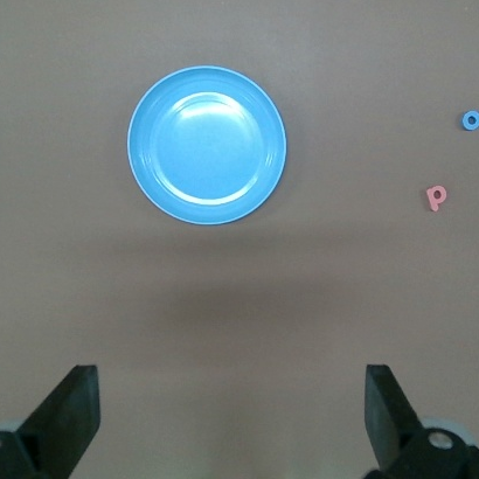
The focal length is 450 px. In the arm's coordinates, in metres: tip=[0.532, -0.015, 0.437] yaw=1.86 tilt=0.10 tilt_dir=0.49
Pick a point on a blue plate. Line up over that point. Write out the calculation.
Blue plate: at (207, 140)
Spot straight below the gripper: (247, 190)
Error right in the image ≈ -0.050 m
Error up in the image ≈ 0.064 m
Image right, in the arm's axes = (cos(yaw), sin(yaw)) = (cos(1.86), sin(1.86)) = (-0.285, 0.958)
Image up, in the arm's axes = (-sin(yaw), cos(yaw)) = (-0.958, -0.285)
Move = error right · image right + error up · image up = -0.050 · (-0.285, 0.958) + 0.064 · (-0.958, -0.285) = (-0.047, -0.066) m
New position = tip + move = (0.532, -0.015) + (-0.047, -0.066) = (0.485, -0.081) m
Length of the move = √((-0.047)² + (-0.066)²) = 0.081 m
Lined up before the move (within 0.02 m)? 0.081 ≥ 0.02, so no
